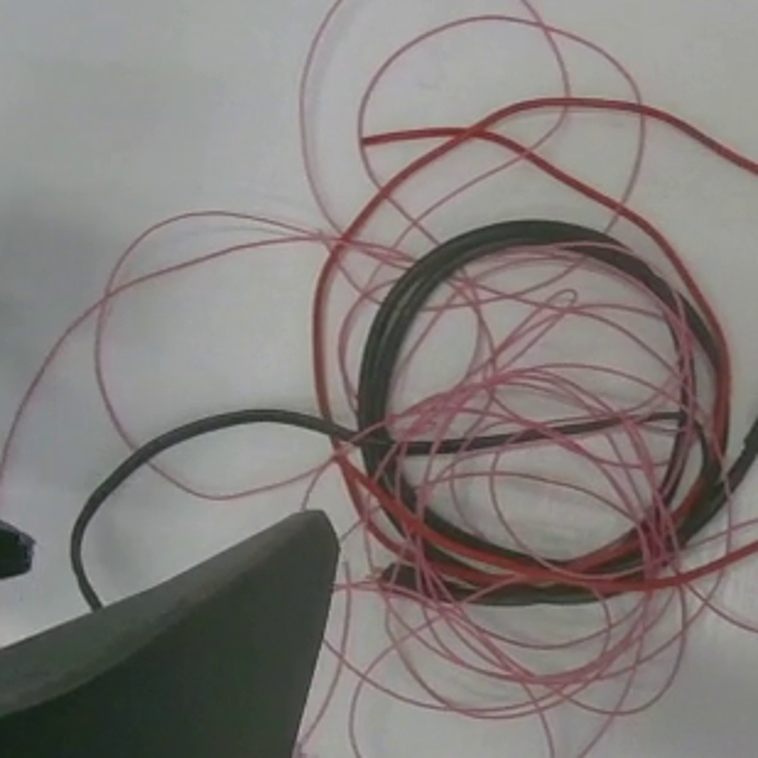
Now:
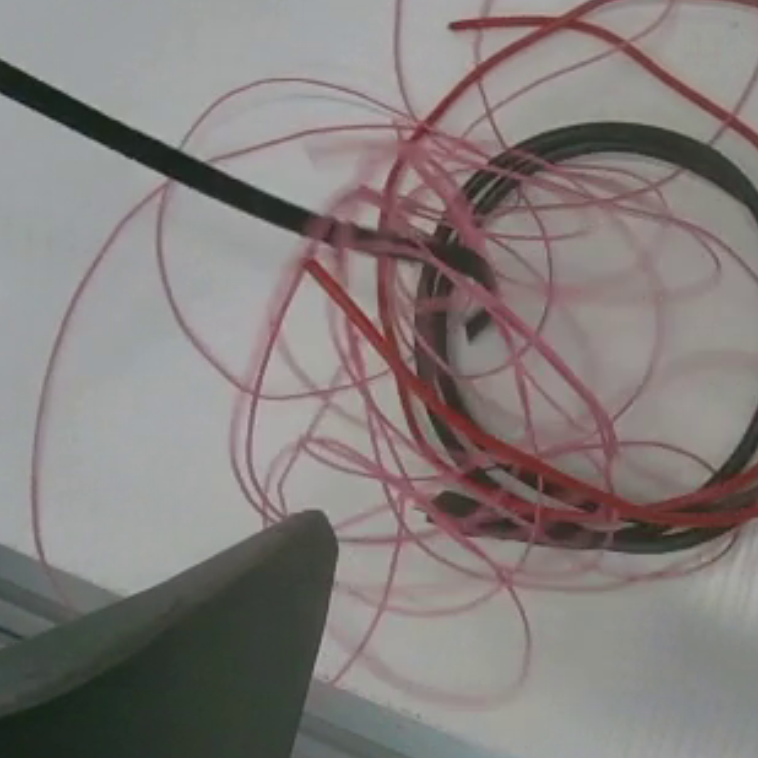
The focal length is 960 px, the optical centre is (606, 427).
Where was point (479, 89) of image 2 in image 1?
[393, 200]
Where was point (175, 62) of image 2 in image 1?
[105, 190]
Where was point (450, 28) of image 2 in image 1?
[363, 143]
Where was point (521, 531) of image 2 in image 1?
[472, 594]
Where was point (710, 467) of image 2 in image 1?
[633, 519]
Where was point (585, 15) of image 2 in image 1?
[489, 127]
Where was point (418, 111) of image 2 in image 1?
[340, 223]
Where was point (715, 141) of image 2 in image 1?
[609, 229]
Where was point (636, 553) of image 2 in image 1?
[578, 604]
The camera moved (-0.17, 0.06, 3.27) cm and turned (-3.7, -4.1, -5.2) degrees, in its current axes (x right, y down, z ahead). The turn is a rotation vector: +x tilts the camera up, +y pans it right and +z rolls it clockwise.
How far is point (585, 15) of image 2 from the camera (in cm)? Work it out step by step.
In image 1: (489, 127)
Lens distortion: small
With the camera's turn undone = (489, 127) rotated by (3.7, 4.1, 5.2) degrees = (587, 53)
Parallax in y = 53 − 15 = 38 px
Pixels from centre = 53 − 427 = -374 px
Depth = (focal length × move down − pixels from centre × move ahead) / parallax = (960 × 0.06 − (-374) × 3.27) / 38 = (57.6 − (-1222.98)) / 38 = 1280.58 / 38 = 33.7 cm
